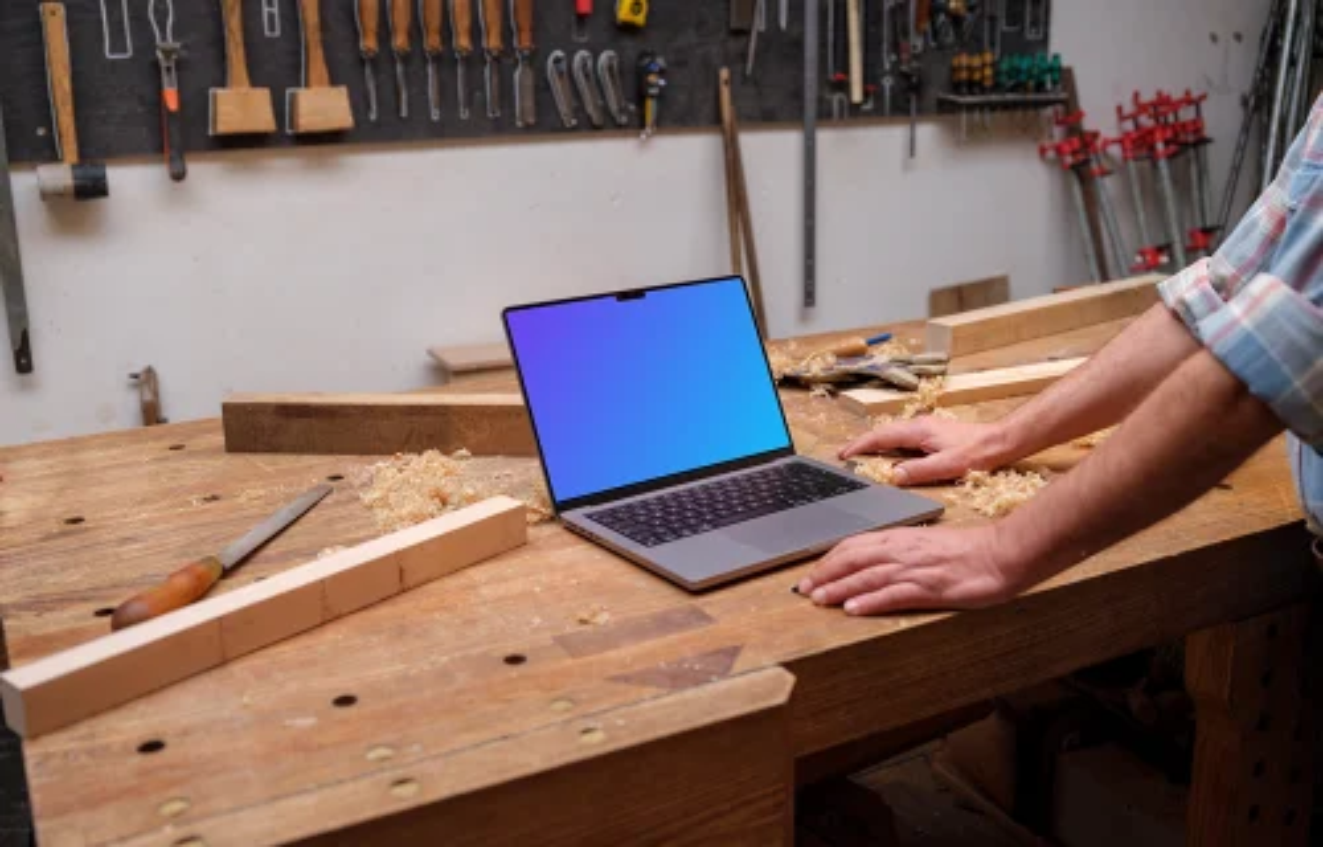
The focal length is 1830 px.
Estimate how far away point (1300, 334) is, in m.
1.463
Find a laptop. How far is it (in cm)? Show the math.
Position in the image: (683, 435)
Edge pixels: (504, 313), (832, 546)
Apparent span = √((832 - 504)² + (546 - 313)²) = 402 px
Real span ≈ 40.2 cm
Distance from the camera = focal length × real span / apparent span = 1830 × 40.2 / 402 = 183.0 cm
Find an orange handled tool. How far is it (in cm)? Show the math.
Position in the image: (210, 567)
Edge pixels: (112, 628), (329, 490)
Apparent span = √((329 - 112)² + (628 - 490)²) = 257 px
Real span ≈ 22.6 cm
Distance from the camera = focal length × real span / apparent span = 1830 × 22.6 / 257 = 160.9 cm
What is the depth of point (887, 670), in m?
1.594
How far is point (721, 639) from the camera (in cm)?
156.7
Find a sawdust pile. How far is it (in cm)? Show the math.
Position in the image: (443, 488)
Edge pixels: (361, 493), (543, 488)
Apparent span = √((543 - 361)² + (493 - 488)²) = 182 px
Real span ≈ 19.1 cm
Distance from the camera = focal length × real span / apparent span = 1830 × 19.1 / 182 = 192.0 cm
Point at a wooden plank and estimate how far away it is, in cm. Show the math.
Position in the image: (377, 424)
Edge pixels: (223, 422), (530, 424)
Apparent span = √((530 - 223)² + (424 - 422)²) = 307 px
Real span ≈ 34.4 cm
Distance from the camera = focal length × real span / apparent span = 1830 × 34.4 / 307 = 205.1 cm
